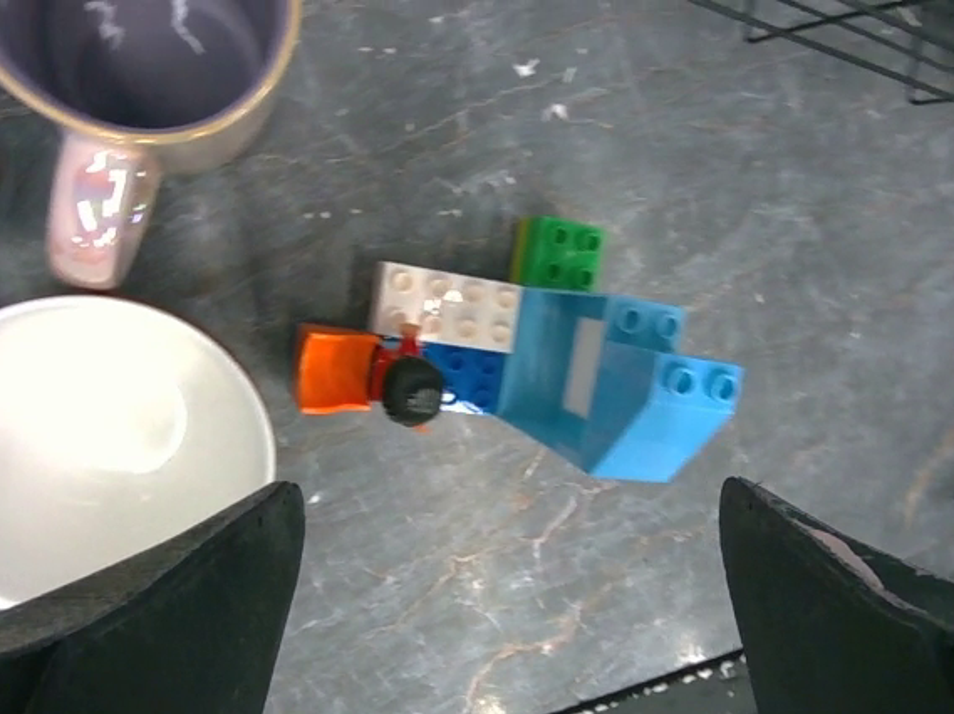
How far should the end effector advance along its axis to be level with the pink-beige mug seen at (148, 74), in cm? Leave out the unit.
20.5

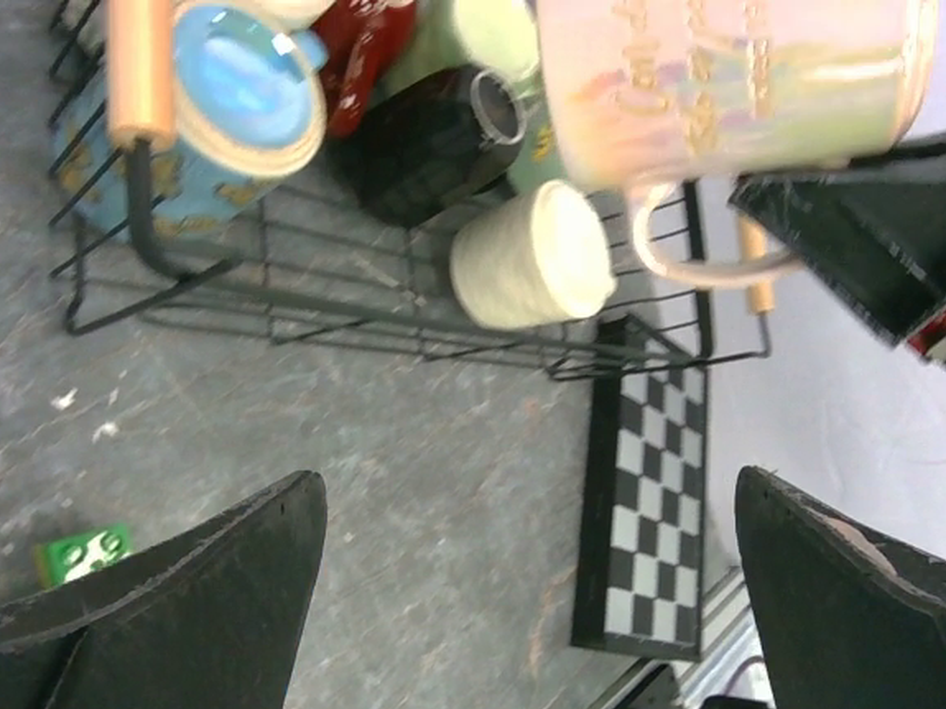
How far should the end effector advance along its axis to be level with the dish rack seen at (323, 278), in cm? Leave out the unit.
28.7

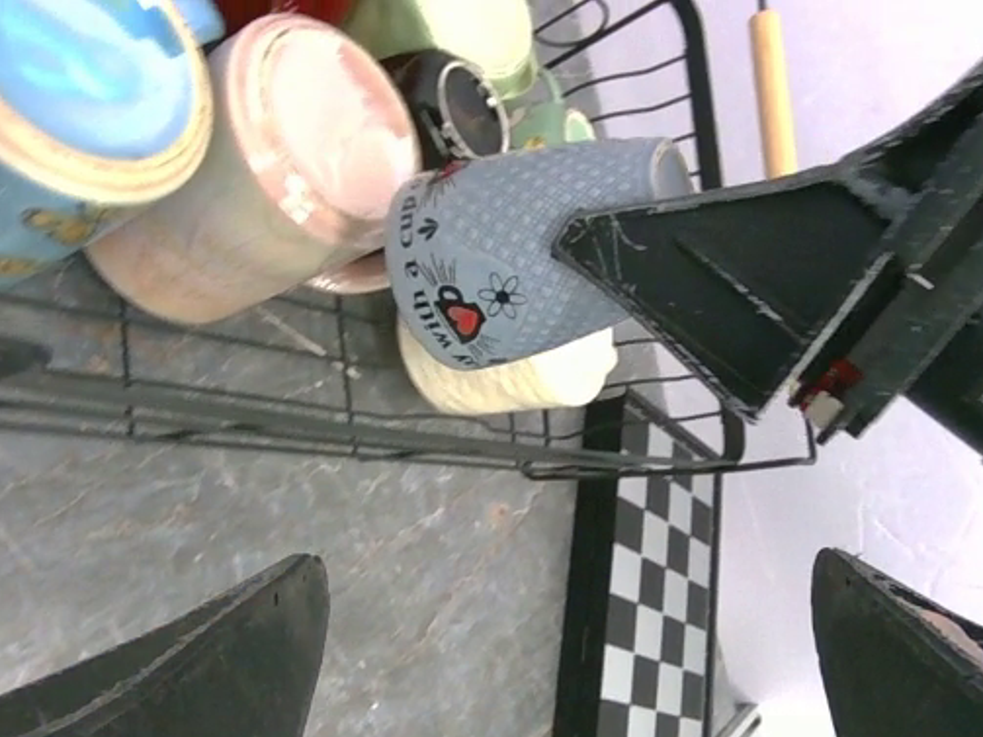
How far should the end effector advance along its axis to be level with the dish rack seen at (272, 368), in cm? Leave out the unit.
23.0

